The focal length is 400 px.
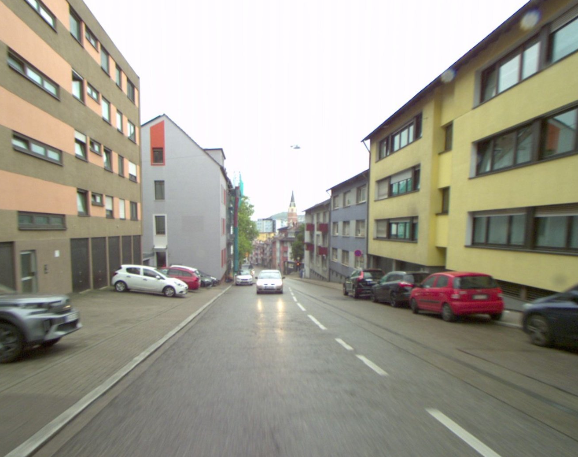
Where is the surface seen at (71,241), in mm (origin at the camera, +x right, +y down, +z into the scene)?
(-9882, 572, 17208)

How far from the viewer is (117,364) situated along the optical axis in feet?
21.3

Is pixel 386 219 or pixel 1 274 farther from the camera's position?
pixel 386 219

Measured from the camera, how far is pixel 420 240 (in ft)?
72.7

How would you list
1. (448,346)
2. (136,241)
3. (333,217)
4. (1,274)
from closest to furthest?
(1,274) < (448,346) < (136,241) < (333,217)

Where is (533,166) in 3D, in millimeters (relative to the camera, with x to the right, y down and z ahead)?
(7500, -1832, 13666)

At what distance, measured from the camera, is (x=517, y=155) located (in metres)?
15.2

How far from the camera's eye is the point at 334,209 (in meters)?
45.2

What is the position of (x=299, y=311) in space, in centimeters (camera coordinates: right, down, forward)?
(30, 298, 1403)

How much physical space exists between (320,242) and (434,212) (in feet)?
104

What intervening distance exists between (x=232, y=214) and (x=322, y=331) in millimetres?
45751

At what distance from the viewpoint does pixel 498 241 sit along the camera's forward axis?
52.2 feet

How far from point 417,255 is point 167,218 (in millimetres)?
23024

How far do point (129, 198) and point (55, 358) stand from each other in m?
20.7

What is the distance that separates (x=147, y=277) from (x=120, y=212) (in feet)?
20.6

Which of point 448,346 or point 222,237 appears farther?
point 222,237

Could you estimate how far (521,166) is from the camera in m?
14.3

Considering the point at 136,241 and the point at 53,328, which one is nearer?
the point at 53,328

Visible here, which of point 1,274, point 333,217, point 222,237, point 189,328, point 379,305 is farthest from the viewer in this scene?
point 333,217

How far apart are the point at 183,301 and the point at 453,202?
13.3 m

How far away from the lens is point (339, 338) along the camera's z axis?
8902mm

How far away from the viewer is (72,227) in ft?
56.5

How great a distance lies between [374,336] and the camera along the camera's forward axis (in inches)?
353
